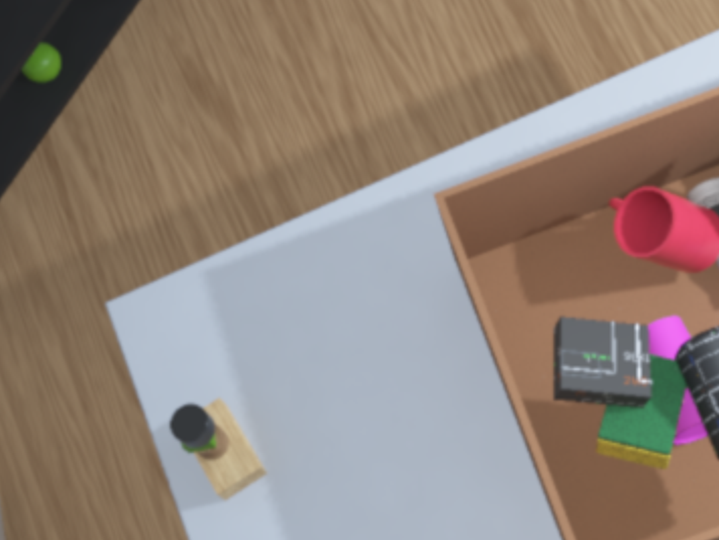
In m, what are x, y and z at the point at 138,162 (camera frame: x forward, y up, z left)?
(2.478, 0.185, 0.382)

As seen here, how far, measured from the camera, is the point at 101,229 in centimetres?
244.4

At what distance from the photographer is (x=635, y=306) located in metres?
1.47

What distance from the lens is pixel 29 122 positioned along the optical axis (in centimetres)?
252.7

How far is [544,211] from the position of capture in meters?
1.47

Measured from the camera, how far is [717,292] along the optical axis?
1456mm

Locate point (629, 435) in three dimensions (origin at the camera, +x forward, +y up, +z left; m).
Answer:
(1.294, -0.152, -0.248)

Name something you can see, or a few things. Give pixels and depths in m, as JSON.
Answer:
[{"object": "block", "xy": [235, 460], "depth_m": 1.457}]

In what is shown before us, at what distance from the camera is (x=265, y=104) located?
247.5cm

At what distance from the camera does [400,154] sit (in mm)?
2392

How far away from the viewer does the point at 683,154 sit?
1.45m
